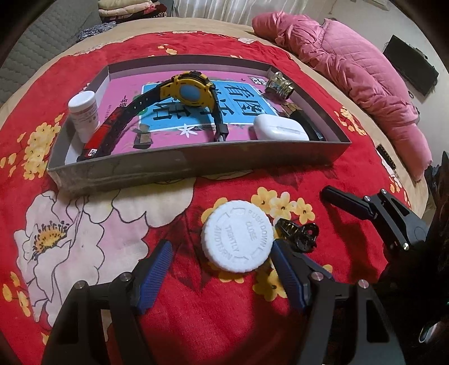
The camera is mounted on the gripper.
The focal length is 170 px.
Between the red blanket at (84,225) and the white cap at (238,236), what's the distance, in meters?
Around 0.11 meters
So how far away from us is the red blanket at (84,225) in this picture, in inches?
Around 4 inches
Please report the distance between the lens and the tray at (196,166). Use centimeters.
Around 12 centimeters
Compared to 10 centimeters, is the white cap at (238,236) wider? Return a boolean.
False
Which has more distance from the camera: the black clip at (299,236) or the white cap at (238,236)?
The black clip
